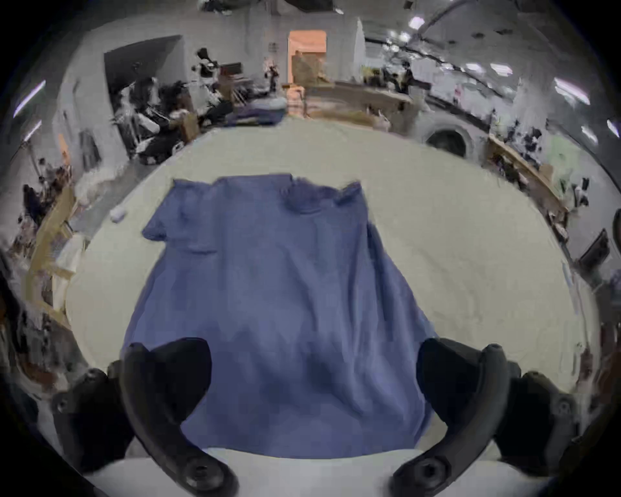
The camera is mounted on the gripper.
**Determine whether the point at (x=290, y=188) or the point at (x=370, y=229) is closer to the camera.
[A] the point at (x=370, y=229)
[B] the point at (x=290, y=188)**
[A] the point at (x=370, y=229)

**Determine whether the point at (x=420, y=133) or the point at (x=240, y=131) is closer to the camera.
[A] the point at (x=240, y=131)
[B] the point at (x=420, y=133)**
[A] the point at (x=240, y=131)

**Determine whether the point at (x=238, y=116) or the point at (x=323, y=273) is closer to the camera.
[A] the point at (x=323, y=273)
[B] the point at (x=238, y=116)**
[A] the point at (x=323, y=273)

**How far is the point at (x=290, y=188) located from the point at (x=323, y=273)?
[A] 0.042m
[B] 0.178m
[C] 0.087m
[D] 0.364m**
[B] 0.178m

**Depth to the point at (x=299, y=326), please.
[A] 0.688m
[B] 0.193m
[C] 0.365m
[D] 0.102m**
[B] 0.193m

